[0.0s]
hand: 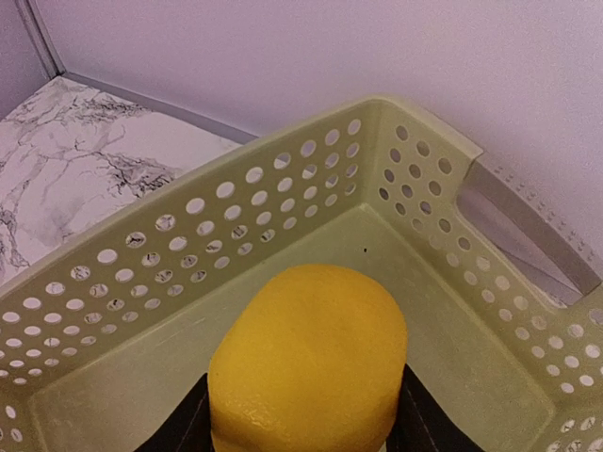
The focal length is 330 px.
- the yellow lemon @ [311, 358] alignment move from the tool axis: 0.003 metres right, then 0.025 metres up
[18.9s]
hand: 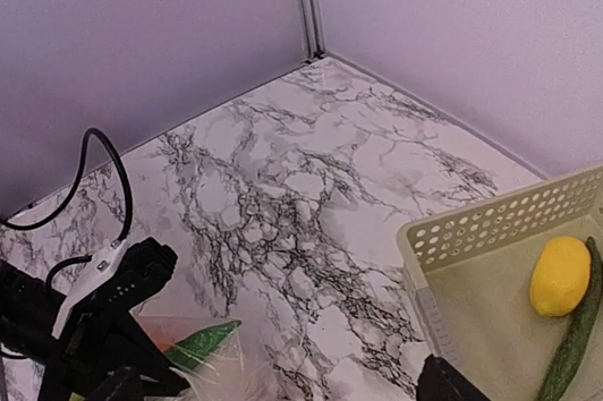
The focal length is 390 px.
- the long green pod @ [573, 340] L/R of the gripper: Right
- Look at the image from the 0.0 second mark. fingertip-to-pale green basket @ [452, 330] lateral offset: 0.088 metres right
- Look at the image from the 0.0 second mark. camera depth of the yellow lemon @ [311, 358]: 0.075 metres
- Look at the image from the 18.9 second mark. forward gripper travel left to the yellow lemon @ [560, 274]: 0.157 metres
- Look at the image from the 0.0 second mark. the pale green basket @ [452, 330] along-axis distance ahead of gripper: 0.057 metres
